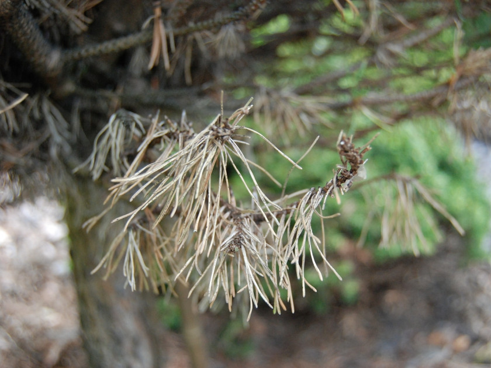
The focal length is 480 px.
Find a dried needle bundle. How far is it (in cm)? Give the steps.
Position in the image: (212, 214)
Edges: (93, 174), (322, 238)
Apparent size = sqrt((322 - 93)**2 + (238 - 174)**2) = 238 px
Real size ~ 14.0 cm
Distance = focal length * real size / apparent size = 480 * 14.0 / 238 = 28.2 cm
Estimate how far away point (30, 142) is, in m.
0.373
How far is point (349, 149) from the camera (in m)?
0.250
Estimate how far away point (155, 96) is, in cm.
38.9
